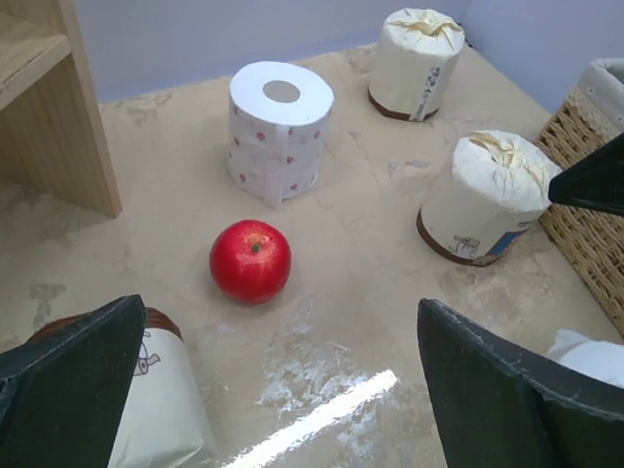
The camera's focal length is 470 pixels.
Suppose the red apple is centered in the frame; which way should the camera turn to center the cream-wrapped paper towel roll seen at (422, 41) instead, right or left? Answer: right
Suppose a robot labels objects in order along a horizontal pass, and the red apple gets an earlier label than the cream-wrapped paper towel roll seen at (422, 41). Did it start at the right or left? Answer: left
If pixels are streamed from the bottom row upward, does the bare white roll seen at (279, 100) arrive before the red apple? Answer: no
